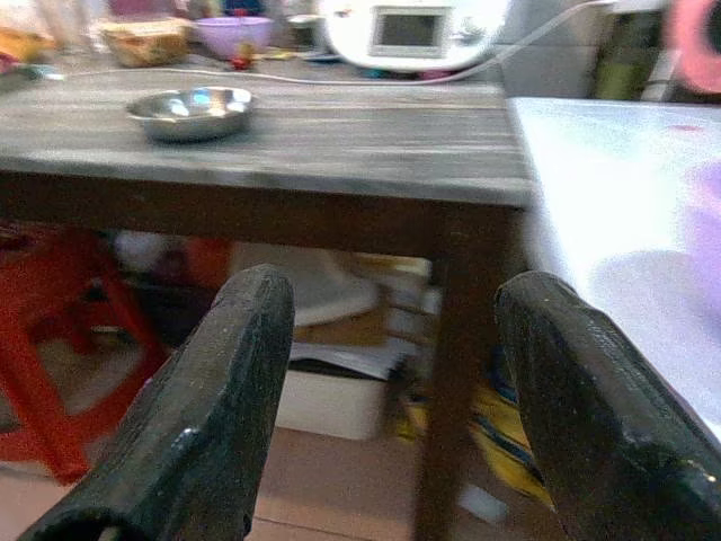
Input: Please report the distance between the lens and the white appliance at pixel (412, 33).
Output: 26.3 inches
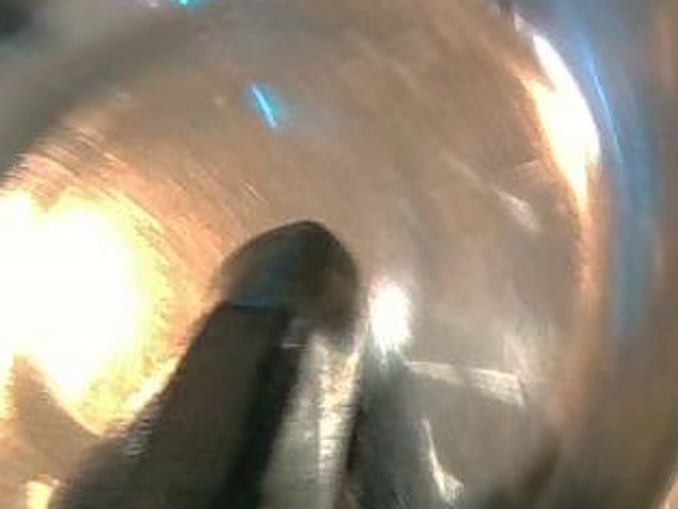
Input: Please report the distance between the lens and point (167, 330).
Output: 5.1 inches
